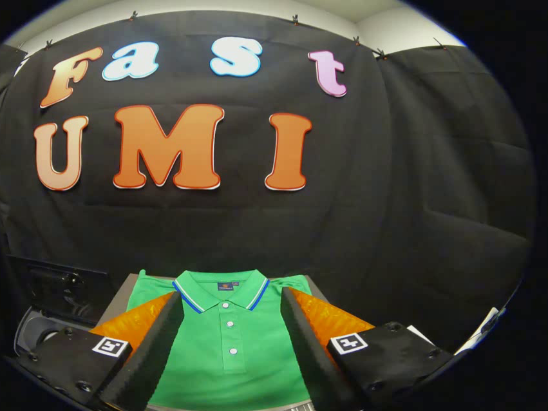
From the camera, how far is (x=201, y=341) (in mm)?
224

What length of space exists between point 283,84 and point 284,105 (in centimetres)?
10.5

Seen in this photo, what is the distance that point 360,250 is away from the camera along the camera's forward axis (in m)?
0.98

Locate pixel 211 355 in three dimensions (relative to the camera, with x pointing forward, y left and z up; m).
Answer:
(0.203, 0.071, -0.240)

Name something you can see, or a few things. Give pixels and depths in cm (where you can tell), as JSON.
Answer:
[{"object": "green polo shirt", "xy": [227, 356], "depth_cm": 20.5}, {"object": "washing machine", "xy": [37, 330]}]

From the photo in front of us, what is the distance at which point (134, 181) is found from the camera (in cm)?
56.2

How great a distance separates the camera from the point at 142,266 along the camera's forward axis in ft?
2.10

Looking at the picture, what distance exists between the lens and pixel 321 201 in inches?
32.45

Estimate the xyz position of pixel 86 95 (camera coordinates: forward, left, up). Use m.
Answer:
(0.404, 0.653, 0.480)

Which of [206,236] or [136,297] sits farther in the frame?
[206,236]

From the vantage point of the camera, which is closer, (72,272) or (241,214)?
(72,272)

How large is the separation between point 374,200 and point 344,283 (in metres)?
0.52

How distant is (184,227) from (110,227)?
11.29 inches

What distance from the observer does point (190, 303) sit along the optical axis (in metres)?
0.29

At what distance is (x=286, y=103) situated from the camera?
2.225 feet

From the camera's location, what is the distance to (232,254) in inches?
29.62

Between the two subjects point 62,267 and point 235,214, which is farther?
point 235,214

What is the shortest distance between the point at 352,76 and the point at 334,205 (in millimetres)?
718
